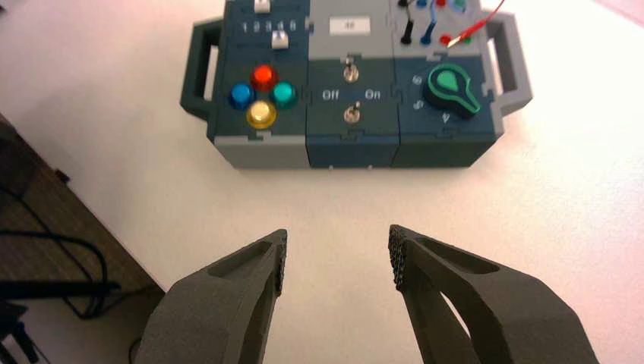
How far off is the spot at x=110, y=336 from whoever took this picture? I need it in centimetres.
~57.1 centimetres.

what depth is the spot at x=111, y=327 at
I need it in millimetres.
~595 millimetres.

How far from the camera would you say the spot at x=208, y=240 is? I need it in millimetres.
~402 millimetres.

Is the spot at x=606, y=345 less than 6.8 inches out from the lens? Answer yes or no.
No.

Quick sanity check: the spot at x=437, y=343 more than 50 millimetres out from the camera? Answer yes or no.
Yes.

